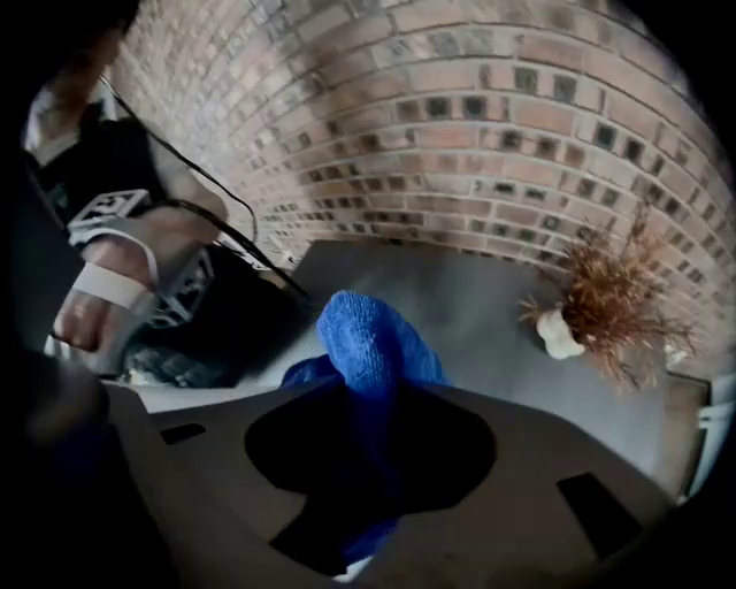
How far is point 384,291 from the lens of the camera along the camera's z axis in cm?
41.7

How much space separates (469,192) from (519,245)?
229mm

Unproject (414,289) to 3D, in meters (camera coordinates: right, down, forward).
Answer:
(0.107, -0.008, 0.395)

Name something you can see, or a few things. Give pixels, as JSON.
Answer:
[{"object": "cloth", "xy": [369, 341]}]

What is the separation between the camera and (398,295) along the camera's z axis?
40.1cm

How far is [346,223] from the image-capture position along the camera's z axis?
678mm

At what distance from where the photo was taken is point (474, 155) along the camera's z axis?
28.1 cm

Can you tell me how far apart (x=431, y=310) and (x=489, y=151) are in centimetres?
36.6

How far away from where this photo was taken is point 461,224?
1.502 feet

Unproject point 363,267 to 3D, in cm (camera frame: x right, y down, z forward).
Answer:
(-1.3, -7.0, 47.5)

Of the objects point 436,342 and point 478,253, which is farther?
point 478,253

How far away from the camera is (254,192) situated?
707mm

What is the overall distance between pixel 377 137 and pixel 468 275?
0.396 meters

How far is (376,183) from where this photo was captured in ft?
1.503

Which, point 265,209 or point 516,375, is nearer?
point 516,375

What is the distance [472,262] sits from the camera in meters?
0.384

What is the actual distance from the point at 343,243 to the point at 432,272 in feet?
0.998

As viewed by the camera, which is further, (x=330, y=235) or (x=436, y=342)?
(x=330, y=235)
